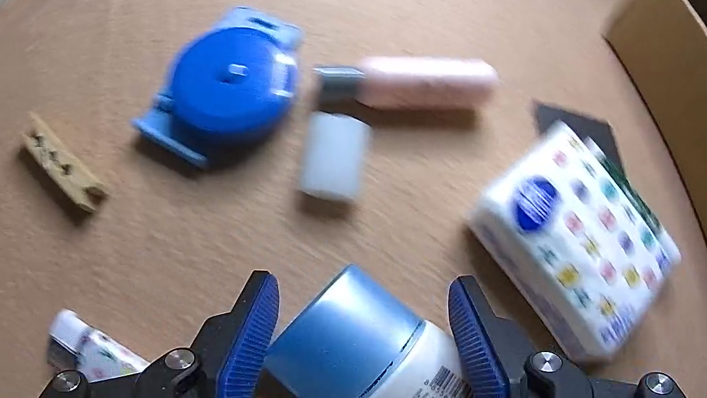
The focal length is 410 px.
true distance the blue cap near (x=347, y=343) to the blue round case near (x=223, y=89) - 0.100 m
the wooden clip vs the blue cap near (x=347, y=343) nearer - the blue cap
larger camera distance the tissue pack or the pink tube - the pink tube
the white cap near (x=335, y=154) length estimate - 0.033 m
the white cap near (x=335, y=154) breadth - 0.023 m
